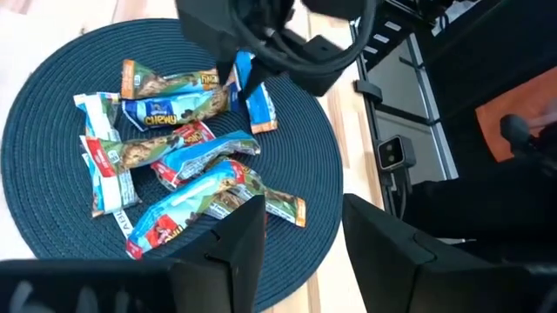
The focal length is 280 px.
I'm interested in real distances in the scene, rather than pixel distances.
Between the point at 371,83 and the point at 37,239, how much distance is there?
0.508 m

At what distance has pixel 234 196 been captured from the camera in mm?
291

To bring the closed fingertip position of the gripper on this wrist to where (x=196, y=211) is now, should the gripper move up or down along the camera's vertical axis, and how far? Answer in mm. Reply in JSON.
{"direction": "down", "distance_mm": 31}

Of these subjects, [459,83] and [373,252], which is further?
[459,83]

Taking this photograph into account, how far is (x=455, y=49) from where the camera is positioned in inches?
81.76

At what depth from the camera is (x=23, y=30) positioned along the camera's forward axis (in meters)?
0.296

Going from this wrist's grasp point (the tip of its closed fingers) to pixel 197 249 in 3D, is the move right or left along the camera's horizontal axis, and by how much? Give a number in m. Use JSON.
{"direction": "left", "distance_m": 0.029}

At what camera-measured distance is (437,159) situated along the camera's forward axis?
6.301 feet

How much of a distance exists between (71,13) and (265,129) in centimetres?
26.5

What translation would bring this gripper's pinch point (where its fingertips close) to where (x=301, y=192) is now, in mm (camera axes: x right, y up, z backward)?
(17, -24, -254)

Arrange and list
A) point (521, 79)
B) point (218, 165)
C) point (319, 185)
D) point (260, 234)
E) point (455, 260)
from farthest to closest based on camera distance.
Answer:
point (521, 79) > point (319, 185) > point (218, 165) > point (260, 234) > point (455, 260)

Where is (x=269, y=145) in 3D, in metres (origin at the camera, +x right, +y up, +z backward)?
(-0.015, 0.018, -0.370)

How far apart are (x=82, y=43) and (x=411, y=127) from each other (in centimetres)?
196.8

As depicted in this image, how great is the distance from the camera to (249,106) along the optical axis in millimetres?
361

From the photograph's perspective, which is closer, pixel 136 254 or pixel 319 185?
pixel 136 254

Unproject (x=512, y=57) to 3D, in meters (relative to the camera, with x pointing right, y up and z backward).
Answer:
(1.419, 0.622, -1.706)

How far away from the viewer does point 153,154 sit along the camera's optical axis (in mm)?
267

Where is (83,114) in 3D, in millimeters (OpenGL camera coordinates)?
(-202, 46, -287)

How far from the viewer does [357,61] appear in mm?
541

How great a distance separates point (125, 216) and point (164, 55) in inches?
8.19

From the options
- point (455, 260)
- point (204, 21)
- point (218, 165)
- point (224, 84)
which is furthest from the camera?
point (224, 84)

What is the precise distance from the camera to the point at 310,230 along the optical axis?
348 mm

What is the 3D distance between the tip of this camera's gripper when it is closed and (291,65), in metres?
0.146

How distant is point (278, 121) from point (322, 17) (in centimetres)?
28.2

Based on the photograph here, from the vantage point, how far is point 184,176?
26.7 centimetres

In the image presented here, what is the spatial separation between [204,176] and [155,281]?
247 millimetres

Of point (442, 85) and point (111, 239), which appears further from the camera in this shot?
point (442, 85)
